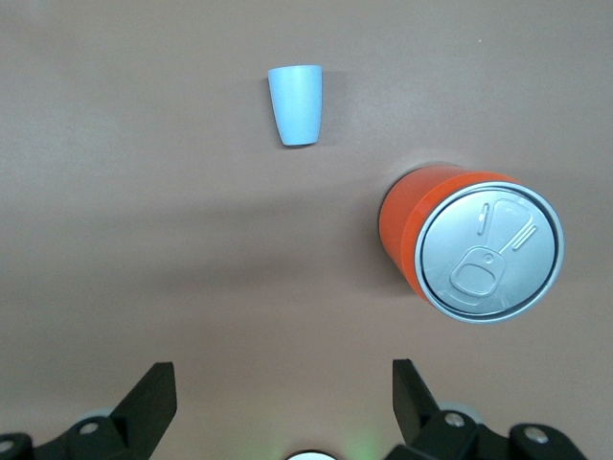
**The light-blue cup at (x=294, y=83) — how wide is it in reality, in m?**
0.070

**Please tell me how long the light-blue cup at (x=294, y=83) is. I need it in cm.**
10.9

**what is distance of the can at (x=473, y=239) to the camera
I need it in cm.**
41.0

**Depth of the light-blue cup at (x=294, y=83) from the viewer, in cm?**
51.0

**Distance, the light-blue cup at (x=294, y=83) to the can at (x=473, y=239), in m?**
0.310

